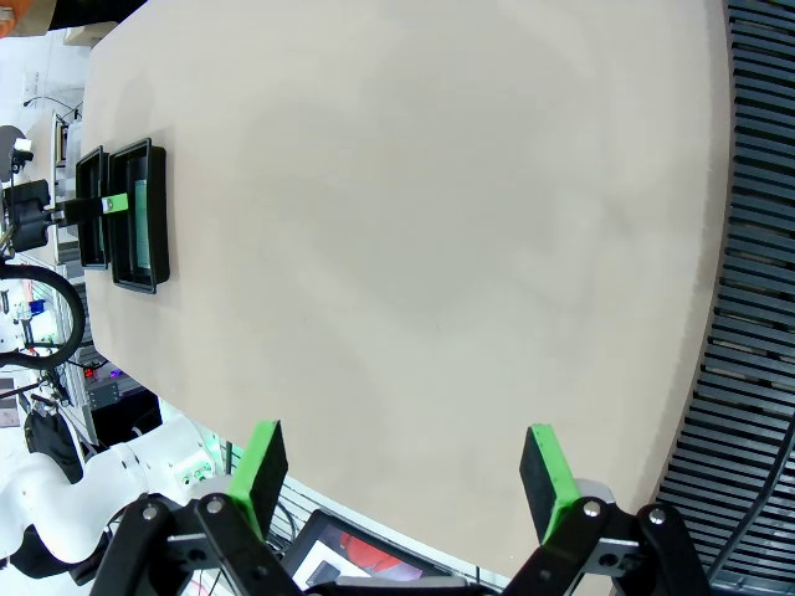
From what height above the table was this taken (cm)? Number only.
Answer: 26.8
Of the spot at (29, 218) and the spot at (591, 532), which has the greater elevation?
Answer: spot at (591, 532)
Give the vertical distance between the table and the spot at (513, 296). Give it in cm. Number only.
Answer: 0.0
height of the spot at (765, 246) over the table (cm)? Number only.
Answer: 2.2
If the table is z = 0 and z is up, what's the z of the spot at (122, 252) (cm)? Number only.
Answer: 1.6
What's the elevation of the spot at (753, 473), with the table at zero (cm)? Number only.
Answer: 2.1
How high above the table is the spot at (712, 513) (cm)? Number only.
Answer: 1.9
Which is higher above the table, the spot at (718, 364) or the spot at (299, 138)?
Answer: spot at (718, 364)
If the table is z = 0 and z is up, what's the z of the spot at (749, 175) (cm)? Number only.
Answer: 2.2
